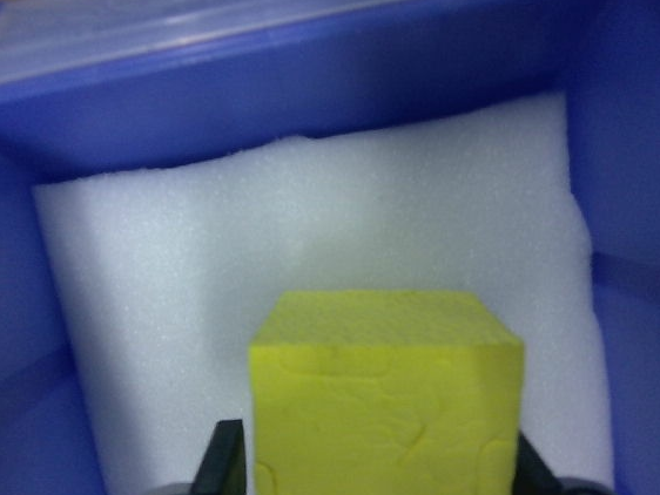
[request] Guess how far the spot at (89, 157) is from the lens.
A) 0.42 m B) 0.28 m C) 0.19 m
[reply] C
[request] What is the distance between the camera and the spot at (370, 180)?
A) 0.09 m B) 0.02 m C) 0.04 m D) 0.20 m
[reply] D
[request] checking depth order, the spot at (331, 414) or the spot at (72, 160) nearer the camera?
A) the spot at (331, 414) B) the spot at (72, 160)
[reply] A
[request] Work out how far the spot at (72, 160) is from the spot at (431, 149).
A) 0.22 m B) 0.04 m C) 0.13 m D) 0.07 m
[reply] C
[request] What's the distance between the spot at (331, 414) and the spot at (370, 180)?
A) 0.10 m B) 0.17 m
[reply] A
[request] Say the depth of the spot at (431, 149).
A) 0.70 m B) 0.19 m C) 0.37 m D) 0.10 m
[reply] B
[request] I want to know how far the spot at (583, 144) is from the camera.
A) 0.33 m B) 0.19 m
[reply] B
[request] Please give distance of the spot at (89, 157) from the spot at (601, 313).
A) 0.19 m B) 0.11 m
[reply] A
